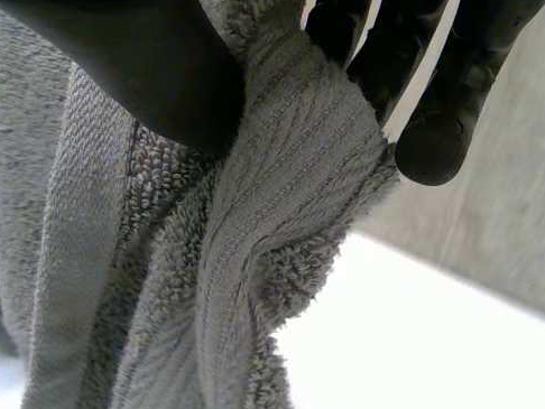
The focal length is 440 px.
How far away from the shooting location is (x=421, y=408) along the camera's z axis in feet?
1.50

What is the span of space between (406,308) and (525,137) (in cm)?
30.7

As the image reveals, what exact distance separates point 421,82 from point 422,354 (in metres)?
0.44

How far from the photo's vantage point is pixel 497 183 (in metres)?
0.67

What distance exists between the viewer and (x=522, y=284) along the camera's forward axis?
67.0cm

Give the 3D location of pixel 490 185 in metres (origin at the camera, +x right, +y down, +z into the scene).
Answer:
(0.341, -0.030, 0.676)

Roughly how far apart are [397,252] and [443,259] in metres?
0.08

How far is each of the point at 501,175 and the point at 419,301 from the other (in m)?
0.23

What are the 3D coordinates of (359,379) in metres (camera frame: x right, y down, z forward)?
(0.095, 0.191, 0.486)

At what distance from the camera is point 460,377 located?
0.50m

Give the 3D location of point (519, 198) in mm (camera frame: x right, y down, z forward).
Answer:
(373, -8, 651)

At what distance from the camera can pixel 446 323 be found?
0.60m

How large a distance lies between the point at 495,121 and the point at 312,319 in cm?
40.8

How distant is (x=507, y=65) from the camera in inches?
24.81

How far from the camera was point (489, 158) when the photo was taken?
2.200ft

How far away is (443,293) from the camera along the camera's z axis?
681 mm

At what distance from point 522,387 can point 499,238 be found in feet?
0.81

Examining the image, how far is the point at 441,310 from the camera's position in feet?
2.07
